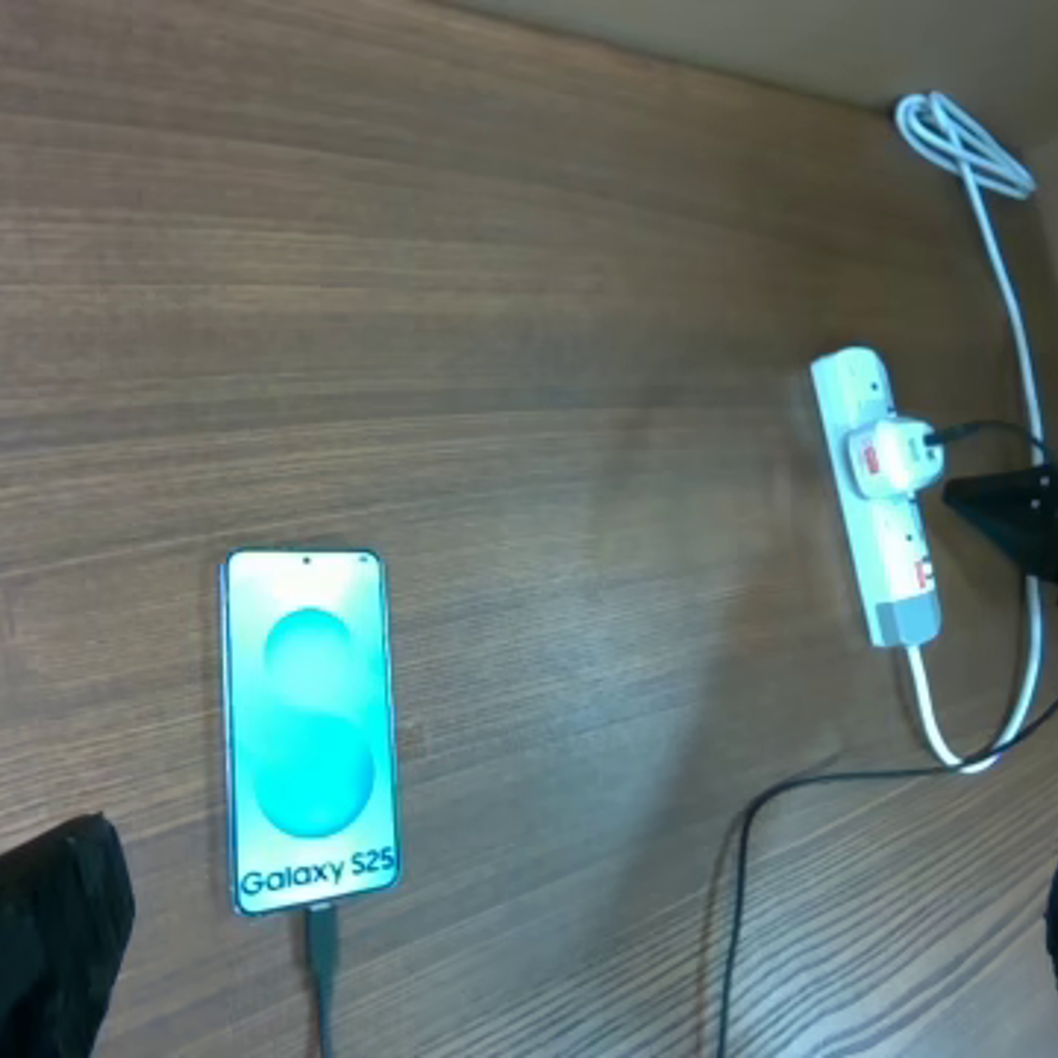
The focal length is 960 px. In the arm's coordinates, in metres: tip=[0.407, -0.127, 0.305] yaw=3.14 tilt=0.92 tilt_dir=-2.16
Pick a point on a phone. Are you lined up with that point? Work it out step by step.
Phone: at (312, 777)
Spot straight below the gripper: (80, 808)
Gap right in the image ≈ 0.084 m
Gap up in the image ≈ 0.013 m
Image right, in the arm's axes = (cos(yaw), sin(yaw)) = (cos(3.14), sin(3.14)) = (-1.000, 0.002)
Image up, in the arm's axes = (-sin(yaw), cos(yaw)) = (-0.002, -1.000)
Move = gap right × image right + gap up × image up = 0.084 × (-1.000, 0.002) + 0.013 × (-0.002, -1.000) = (-0.084, -0.013) m
Goal = tip + move = (0.407, -0.127) + (-0.084, -0.013) = (0.323, -0.140) m
Distance to move = √((-0.084)² + (-0.013)²) = 0.085 m
Lined up (within 0.02 m)? 0.085 ≥ 0.02, so no
